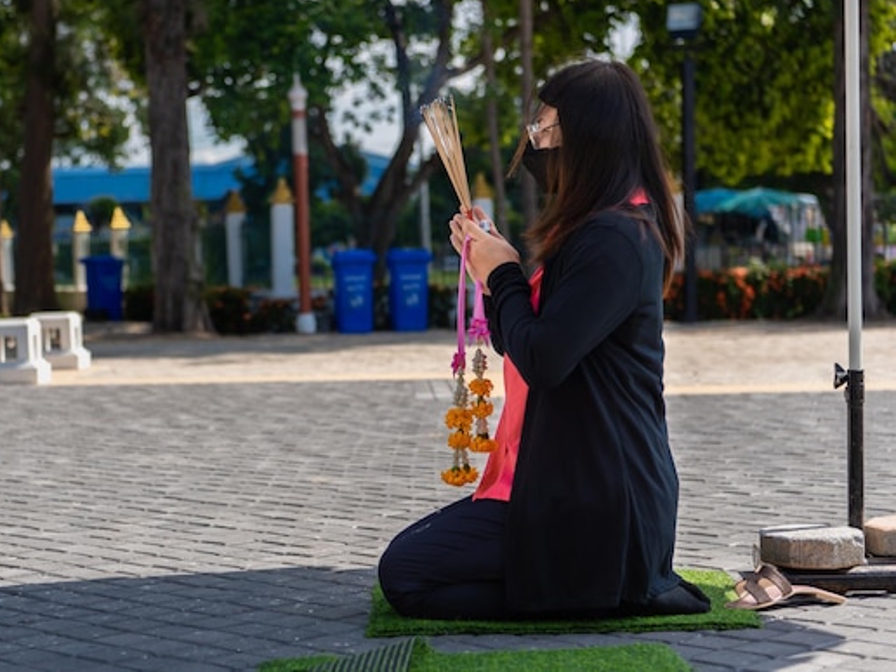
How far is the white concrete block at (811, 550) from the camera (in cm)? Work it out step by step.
Opposite edges: (758, 547), (865, 547)
Physical size ≈ 34.7 cm
Apparent size = 865 - 758 = 107 px
Focal length ≈ 1830 px
Depth = focal length · physical size / apparent size = 1830 · 34.7 / 107 = 593.5 cm
